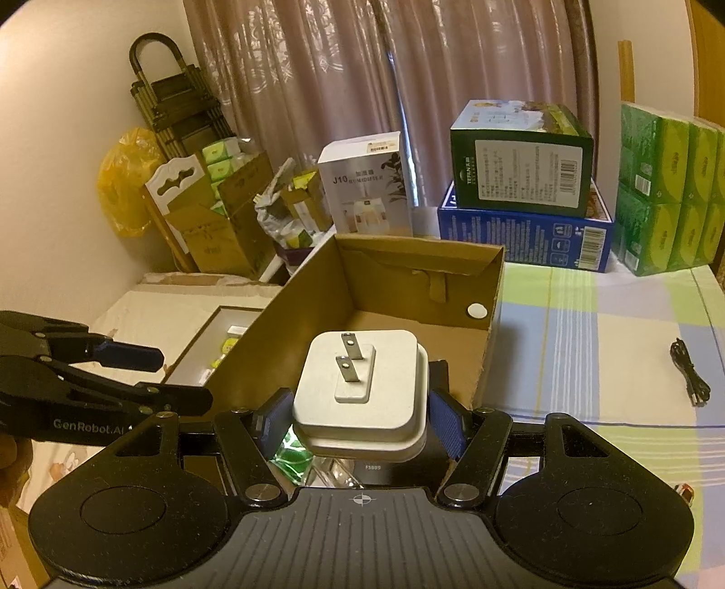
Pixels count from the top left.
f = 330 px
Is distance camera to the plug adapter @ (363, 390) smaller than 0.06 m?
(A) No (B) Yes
A
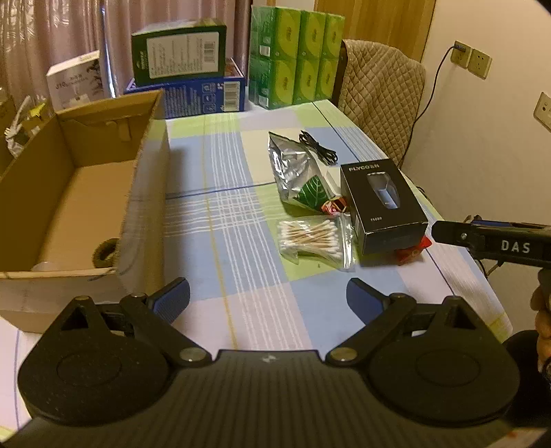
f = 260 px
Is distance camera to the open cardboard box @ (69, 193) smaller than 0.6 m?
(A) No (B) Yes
B
